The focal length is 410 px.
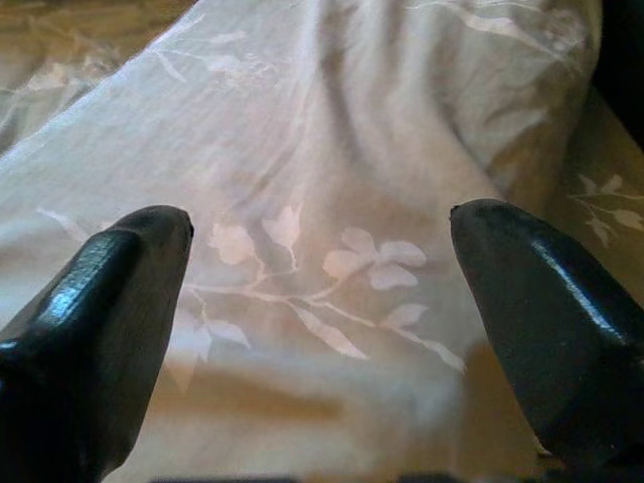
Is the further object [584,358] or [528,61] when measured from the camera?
[528,61]

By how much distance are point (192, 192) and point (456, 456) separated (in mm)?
179

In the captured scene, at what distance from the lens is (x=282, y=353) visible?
161mm

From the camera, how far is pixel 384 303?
16.5 cm

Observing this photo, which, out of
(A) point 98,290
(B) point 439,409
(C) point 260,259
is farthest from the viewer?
(C) point 260,259

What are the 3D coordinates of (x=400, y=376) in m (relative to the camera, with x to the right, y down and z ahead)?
(0.030, 0.050, 0.143)

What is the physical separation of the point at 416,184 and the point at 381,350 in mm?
92

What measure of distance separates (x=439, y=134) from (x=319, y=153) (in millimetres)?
68

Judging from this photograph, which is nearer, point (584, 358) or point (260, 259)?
point (584, 358)

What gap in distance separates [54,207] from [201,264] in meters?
0.106

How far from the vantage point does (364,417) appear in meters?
0.139

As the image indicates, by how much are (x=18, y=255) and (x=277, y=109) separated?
0.545 ft

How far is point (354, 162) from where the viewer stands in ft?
0.723

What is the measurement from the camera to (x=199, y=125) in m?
0.265

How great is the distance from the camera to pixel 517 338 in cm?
7.8

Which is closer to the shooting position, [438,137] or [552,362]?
[552,362]

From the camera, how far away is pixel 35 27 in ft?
1.837

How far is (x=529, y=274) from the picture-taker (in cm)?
7.3

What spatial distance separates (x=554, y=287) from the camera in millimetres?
67

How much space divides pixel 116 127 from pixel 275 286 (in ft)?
0.587

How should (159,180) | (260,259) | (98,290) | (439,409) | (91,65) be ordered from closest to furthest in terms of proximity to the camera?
(98,290)
(439,409)
(260,259)
(159,180)
(91,65)

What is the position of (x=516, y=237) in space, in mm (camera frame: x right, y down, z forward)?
(38, 1, 78)

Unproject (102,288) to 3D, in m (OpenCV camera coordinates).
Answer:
(-0.033, 0.008, 0.062)
